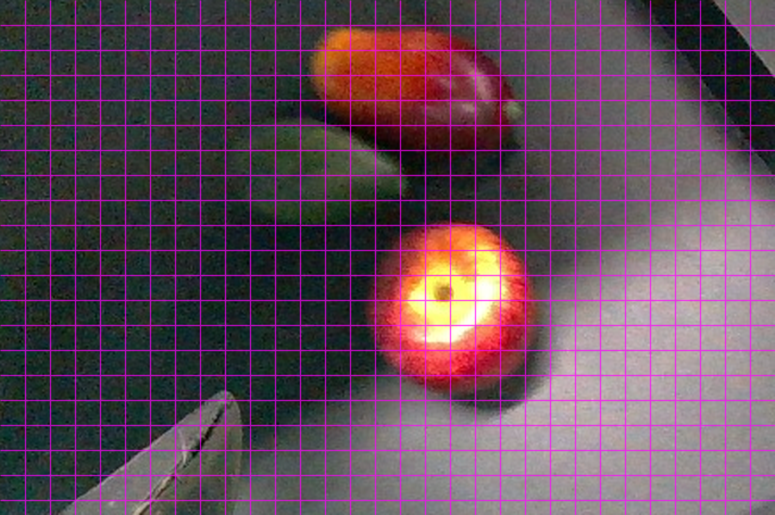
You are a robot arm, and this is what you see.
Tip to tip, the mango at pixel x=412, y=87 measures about 10.8 centimetres.
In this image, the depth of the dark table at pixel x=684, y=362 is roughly 33.4 centimetres.
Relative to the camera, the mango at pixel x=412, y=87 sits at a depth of 35.1 centimetres.
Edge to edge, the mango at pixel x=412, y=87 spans 6.6 centimetres.
